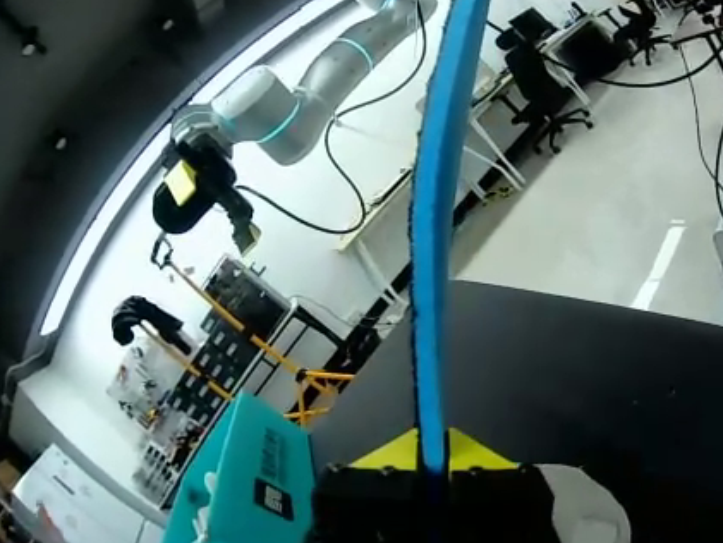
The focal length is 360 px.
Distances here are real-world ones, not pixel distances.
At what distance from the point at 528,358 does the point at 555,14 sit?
462.4cm

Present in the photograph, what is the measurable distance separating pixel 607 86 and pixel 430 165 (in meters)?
4.005

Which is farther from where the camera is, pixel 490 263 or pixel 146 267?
pixel 146 267

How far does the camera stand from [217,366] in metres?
2.610

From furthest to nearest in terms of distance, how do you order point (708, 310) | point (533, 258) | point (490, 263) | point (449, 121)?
1. point (490, 263)
2. point (533, 258)
3. point (708, 310)
4. point (449, 121)

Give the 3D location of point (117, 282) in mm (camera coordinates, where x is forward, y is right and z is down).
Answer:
(2742, -2238, 41)

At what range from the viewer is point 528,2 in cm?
301.6

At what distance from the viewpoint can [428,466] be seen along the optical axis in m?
0.084

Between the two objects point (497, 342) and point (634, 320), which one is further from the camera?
point (497, 342)

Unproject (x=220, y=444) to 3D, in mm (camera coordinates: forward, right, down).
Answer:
(632, -298, 333)

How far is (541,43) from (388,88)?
5.494ft

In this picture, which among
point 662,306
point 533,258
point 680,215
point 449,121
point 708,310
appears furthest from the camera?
point 533,258

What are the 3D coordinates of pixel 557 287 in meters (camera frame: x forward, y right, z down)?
(1.534, 0.919, 0.066)

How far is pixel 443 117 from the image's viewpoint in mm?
68

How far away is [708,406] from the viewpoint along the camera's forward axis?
5.31 inches

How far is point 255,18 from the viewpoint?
98.13 inches

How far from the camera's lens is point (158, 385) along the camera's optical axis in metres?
2.861

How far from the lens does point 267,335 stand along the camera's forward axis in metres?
2.629

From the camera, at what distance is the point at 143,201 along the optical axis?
2767 millimetres

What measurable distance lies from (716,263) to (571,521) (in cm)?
130.3

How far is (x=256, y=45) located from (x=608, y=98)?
3.105 m

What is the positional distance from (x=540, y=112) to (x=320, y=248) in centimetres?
226.4

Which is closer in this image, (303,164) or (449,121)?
(449,121)
